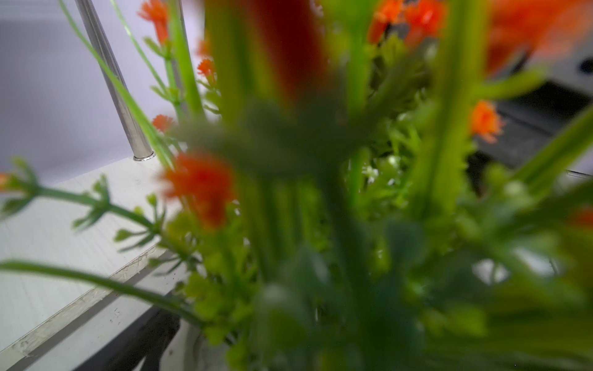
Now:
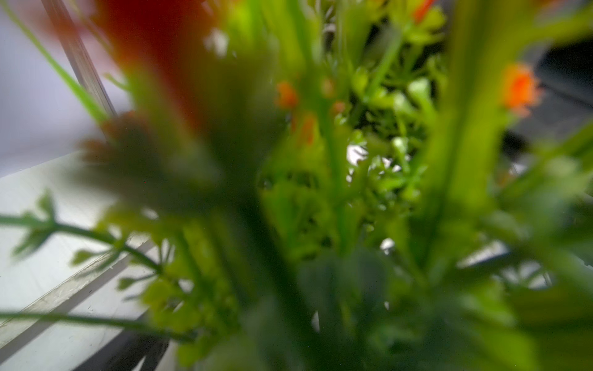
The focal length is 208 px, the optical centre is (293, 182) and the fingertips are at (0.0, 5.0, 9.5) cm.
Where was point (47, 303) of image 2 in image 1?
[84, 302]
